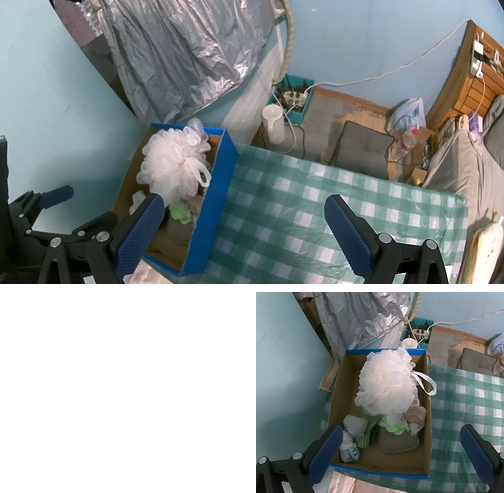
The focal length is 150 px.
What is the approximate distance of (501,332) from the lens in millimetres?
961

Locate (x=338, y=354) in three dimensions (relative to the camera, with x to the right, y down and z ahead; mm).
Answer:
(-127, -113, 414)

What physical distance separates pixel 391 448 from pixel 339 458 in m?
0.14

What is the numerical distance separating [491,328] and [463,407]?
123.1 centimetres

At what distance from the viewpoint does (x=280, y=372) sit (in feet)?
0.93

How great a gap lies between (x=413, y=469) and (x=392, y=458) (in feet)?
0.22

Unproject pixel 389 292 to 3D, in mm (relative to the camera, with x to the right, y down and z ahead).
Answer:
(24, -372, 447)

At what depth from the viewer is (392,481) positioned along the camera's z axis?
1.109 ft

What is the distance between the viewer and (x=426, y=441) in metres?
0.30

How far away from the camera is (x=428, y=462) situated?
0.25 m

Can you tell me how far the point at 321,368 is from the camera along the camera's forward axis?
16.85 inches

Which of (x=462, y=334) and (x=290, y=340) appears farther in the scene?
(x=462, y=334)

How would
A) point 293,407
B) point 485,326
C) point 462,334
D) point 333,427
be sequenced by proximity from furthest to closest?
1. point 462,334
2. point 485,326
3. point 293,407
4. point 333,427

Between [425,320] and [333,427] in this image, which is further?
[425,320]

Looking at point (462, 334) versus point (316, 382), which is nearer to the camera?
point (316, 382)

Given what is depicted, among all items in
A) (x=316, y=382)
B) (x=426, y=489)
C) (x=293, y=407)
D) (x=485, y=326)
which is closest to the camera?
(x=426, y=489)

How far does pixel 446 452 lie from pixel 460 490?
0.13 meters

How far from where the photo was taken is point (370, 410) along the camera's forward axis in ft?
1.07

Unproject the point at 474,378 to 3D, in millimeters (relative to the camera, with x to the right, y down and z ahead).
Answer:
(309, -42, 400)

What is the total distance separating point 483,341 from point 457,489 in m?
1.49

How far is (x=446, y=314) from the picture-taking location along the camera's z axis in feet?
3.69

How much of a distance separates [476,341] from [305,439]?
165.5 centimetres

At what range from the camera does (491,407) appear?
35.4 cm
